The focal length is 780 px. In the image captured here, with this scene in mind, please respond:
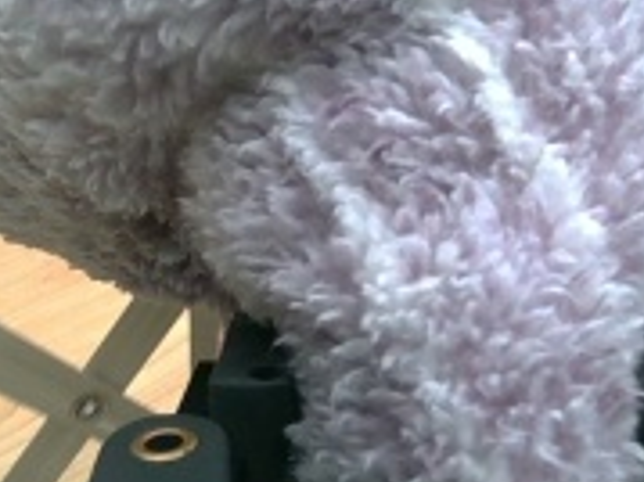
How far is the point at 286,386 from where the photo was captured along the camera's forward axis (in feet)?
0.240

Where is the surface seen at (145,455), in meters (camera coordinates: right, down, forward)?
(-0.016, 0.020, 0.072)

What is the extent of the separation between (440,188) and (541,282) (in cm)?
1.2

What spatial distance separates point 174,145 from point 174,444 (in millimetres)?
29

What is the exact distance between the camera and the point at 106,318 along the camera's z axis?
351 mm

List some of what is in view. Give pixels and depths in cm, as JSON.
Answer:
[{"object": "towel", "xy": [437, 239], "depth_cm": 6.7}]

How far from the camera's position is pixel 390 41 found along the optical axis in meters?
0.069

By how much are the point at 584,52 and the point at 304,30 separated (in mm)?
25

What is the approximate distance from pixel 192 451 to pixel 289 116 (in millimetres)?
32

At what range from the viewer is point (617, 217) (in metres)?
0.070

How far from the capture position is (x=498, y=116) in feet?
0.220

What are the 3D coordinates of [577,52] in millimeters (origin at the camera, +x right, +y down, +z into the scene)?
(22, -17, 68)

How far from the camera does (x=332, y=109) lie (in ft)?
0.229

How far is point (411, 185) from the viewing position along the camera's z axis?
6.8cm

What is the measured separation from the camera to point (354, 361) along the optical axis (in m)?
0.068
